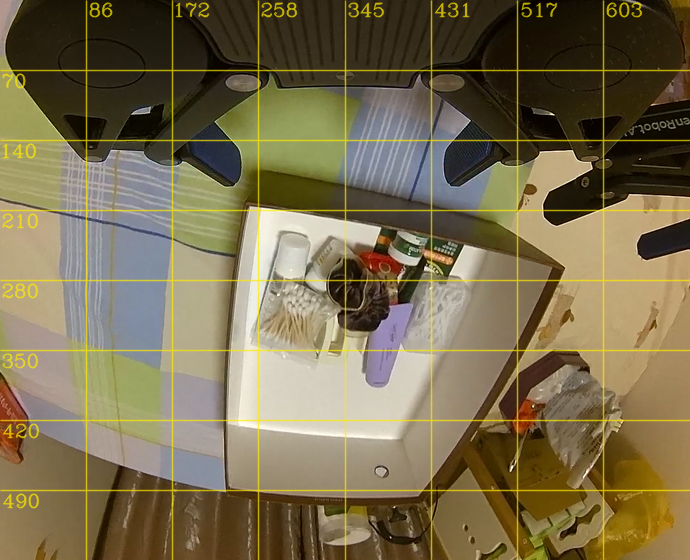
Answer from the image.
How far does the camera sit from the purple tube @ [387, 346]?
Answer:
Approximately 0.357 m.
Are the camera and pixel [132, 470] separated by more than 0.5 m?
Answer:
yep
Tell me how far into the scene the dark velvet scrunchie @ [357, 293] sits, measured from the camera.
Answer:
0.283 m or so.
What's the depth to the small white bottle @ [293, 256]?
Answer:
0.306 m.
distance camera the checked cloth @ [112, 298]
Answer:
Roughly 0.329 m from the viewpoint.
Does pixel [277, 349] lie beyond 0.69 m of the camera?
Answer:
nope
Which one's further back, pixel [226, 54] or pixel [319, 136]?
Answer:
Pixel [319, 136] is the farther one.
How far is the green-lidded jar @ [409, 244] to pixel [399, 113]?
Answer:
That's roughly 0.121 m.
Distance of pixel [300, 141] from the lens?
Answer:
Roughly 0.285 m from the viewpoint.
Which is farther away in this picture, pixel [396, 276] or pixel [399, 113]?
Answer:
I think pixel [396, 276].
